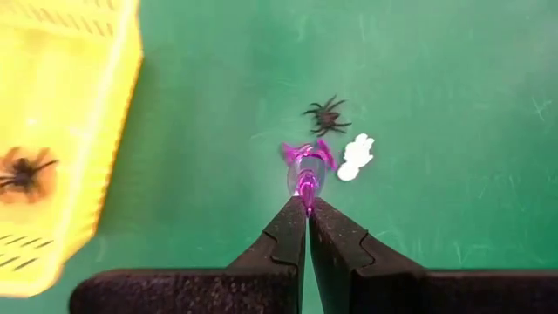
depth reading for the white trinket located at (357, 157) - 20.1 cm
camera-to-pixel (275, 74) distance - 20.6 cm
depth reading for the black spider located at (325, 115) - 20.7 cm
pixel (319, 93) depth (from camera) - 21.0 cm
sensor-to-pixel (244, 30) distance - 20.7 cm
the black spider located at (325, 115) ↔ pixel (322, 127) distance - 1.0 cm
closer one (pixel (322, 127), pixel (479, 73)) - Pixel (322, 127)
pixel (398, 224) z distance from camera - 20.7 cm
